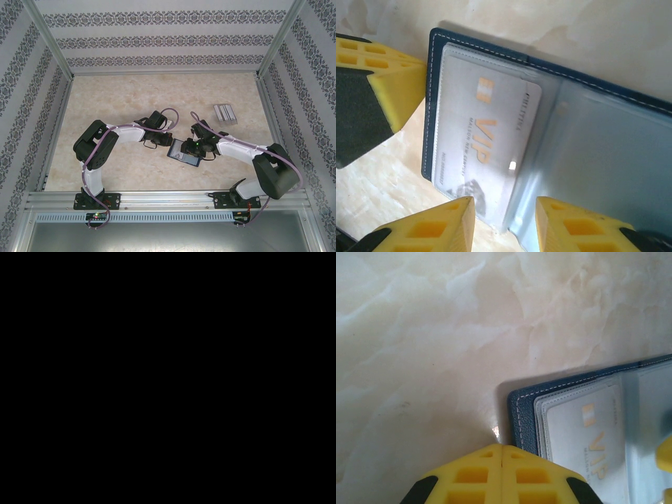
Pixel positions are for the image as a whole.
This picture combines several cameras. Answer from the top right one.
- sideways and vertical correction to aim the gripper at the greyish credit card located at (485,133)?
- Left by 0.010 m; up by 0.023 m.
- What's the forward offset of the greyish credit card located at (485,133) from the fingertips along the tool axis?
- 0.026 m.
